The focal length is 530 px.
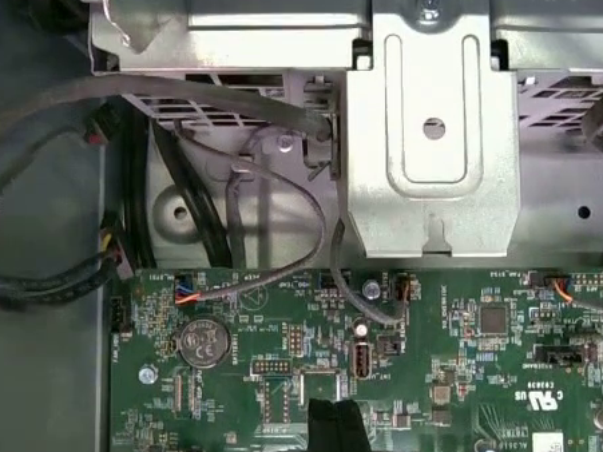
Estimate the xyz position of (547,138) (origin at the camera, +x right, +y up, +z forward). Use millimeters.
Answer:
(114, 41, 242)

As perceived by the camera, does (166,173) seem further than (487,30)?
Yes

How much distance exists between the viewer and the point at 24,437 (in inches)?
6.45

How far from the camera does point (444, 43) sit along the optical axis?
146 millimetres

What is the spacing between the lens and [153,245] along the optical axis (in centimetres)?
24.4

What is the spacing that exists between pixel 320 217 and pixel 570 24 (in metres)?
0.119

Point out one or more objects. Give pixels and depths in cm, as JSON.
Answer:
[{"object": "coin battery", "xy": [199, 339], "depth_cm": 22.0}, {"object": "green circuit board", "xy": [278, 316], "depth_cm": 22.7}]

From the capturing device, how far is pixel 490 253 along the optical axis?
0.145 metres

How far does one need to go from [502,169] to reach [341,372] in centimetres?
11.9

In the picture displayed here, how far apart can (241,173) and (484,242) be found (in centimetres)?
12.6

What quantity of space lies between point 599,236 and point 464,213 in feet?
0.438

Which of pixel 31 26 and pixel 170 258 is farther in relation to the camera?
pixel 170 258

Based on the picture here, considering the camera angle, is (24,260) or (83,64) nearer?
(24,260)

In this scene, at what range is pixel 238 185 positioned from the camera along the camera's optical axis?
244mm

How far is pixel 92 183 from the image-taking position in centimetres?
21.3

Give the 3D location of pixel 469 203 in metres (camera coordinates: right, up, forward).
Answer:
(0.046, 0.006, 0.145)

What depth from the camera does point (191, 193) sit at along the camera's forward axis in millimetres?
237

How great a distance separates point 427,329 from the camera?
227 mm
